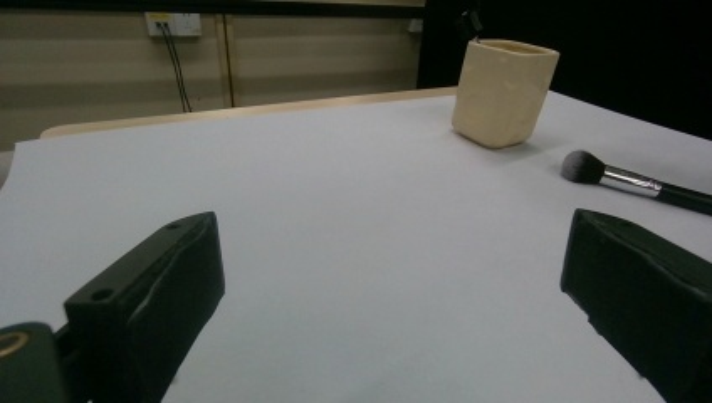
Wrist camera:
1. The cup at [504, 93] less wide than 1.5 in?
no
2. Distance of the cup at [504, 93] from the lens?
around 39 cm
